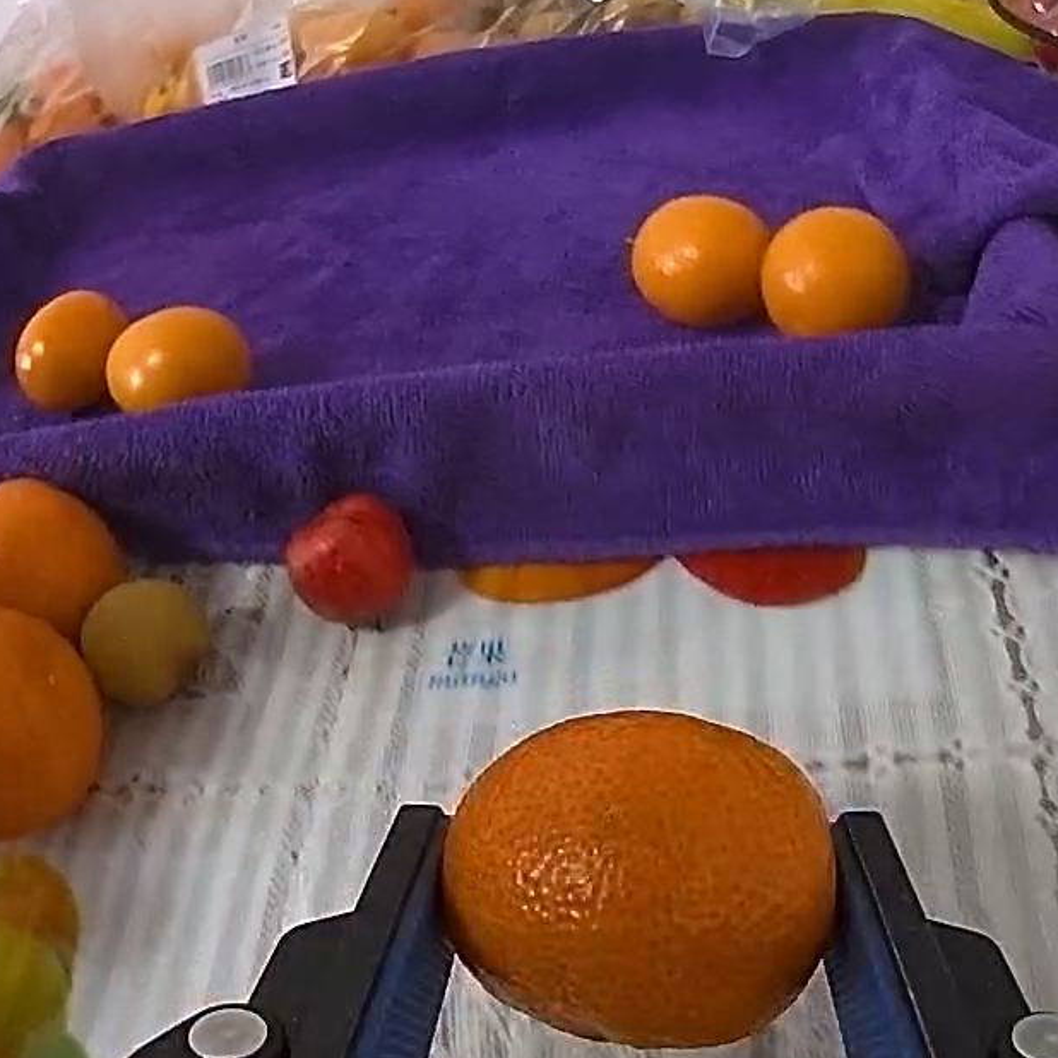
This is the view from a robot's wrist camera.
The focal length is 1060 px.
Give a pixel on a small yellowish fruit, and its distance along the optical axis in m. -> column 144, row 642, 0.18m
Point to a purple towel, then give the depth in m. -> column 481, row 228, 0.30m
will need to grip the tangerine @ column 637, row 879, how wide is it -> 0.04m.
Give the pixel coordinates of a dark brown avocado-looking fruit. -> No dark brown avocado-looking fruit visible.
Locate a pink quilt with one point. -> Pink quilt not visible.
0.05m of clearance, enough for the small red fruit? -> Yes.
